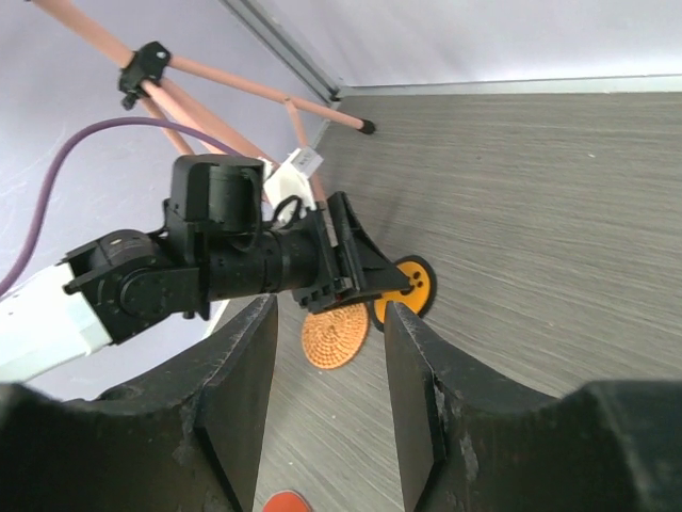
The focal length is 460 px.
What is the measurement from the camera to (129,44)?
1.999 feet

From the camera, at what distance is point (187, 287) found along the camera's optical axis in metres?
0.34

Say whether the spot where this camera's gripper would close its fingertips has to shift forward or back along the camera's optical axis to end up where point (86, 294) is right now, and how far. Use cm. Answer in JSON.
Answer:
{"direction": "forward", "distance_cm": 16.3}

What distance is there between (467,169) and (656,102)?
184 millimetres

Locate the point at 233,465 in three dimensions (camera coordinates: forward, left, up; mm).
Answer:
(89, 21, -41)

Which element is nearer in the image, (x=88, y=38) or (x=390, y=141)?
(x=88, y=38)

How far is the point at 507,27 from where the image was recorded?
0.48 metres

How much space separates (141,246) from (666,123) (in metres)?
0.45

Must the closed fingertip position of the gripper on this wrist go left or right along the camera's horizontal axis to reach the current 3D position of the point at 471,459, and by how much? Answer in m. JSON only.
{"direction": "right", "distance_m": 0.020}

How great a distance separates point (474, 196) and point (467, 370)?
443mm

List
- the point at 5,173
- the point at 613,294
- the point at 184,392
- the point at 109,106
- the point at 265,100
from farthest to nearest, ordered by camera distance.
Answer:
the point at 265,100 > the point at 109,106 > the point at 5,173 > the point at 613,294 > the point at 184,392

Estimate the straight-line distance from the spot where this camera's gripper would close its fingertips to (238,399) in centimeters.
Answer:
6.1

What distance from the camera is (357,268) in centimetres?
42.1

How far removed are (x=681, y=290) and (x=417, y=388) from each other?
13.89 inches

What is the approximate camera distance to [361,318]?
0.53m

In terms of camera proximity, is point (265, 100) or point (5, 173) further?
point (265, 100)

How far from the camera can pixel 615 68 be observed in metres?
0.45

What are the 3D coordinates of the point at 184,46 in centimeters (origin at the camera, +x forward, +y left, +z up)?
(65.6, 22.4, 30.0)

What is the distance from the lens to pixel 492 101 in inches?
21.49

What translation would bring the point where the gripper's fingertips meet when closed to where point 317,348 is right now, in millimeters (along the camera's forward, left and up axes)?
(398, 24, -92)

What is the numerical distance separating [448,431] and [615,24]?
476 mm

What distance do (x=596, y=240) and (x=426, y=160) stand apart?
23.3 cm

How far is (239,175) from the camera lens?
1.144ft

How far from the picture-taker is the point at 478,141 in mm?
534

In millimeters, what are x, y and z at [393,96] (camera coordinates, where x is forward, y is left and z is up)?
(674, -77, 233)

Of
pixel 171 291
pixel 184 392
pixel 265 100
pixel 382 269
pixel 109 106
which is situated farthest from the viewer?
pixel 265 100
